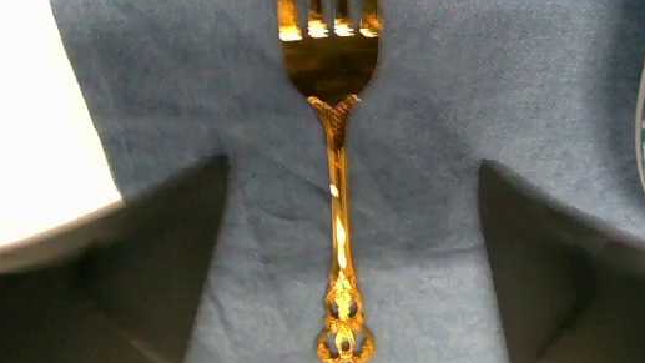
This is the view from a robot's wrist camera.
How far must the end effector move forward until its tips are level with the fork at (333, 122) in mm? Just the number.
9
